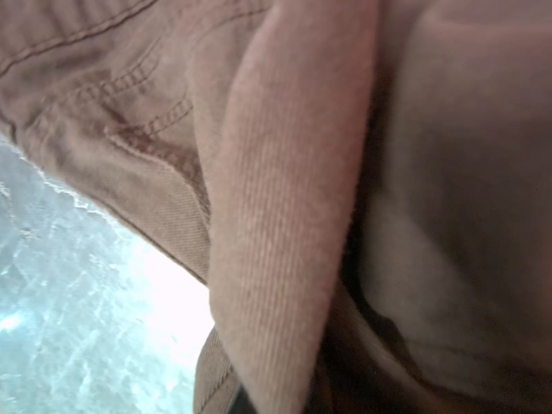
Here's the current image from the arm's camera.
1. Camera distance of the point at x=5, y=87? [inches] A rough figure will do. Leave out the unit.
5
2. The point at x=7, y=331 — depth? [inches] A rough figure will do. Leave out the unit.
6
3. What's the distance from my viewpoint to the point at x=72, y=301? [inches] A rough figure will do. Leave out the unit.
5
